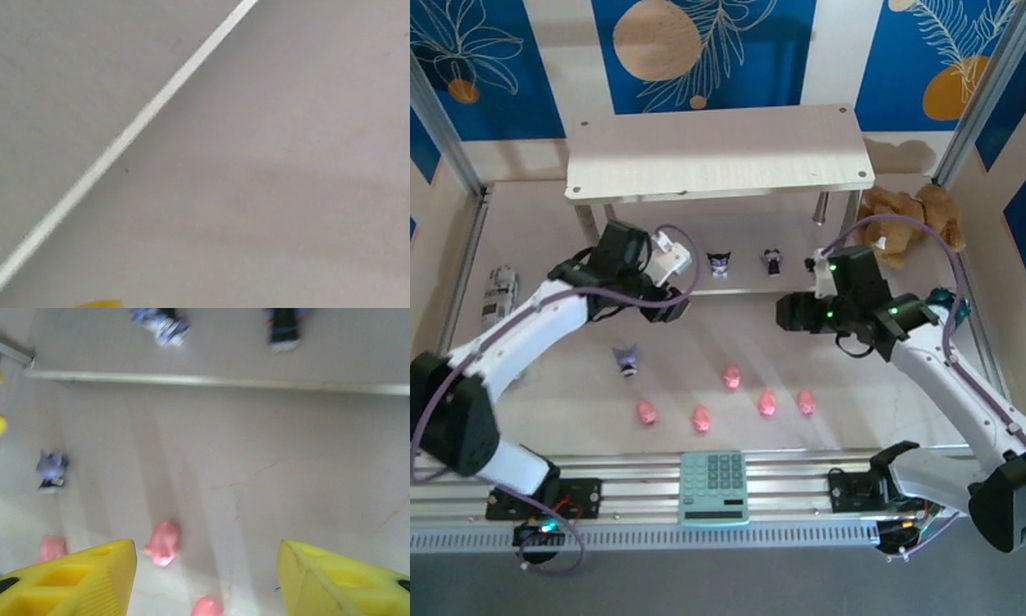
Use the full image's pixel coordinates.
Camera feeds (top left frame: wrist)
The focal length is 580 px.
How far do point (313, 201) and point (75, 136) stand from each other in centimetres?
10.8

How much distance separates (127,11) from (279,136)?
3.59 inches

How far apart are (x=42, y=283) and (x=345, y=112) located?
0.484 ft

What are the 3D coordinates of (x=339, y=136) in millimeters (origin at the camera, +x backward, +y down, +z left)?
(-253, -8, -60)

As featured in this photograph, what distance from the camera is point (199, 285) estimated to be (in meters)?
0.25

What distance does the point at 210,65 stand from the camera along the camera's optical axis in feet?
0.86

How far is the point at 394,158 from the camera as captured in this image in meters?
0.25

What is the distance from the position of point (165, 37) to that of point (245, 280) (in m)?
0.11

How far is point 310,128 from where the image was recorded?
10.01 inches

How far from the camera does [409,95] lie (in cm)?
25.4

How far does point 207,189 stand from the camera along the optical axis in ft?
0.83

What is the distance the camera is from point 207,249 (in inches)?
9.76

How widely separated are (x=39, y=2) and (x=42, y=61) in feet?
0.07

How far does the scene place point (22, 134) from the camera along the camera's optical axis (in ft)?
0.63

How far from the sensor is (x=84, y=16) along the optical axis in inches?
7.82

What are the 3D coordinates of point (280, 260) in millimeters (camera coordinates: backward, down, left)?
(-246, 44, -32)

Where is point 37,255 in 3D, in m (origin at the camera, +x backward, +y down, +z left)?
(-0.251, 0.042, 0.068)

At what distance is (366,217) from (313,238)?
0.081 feet
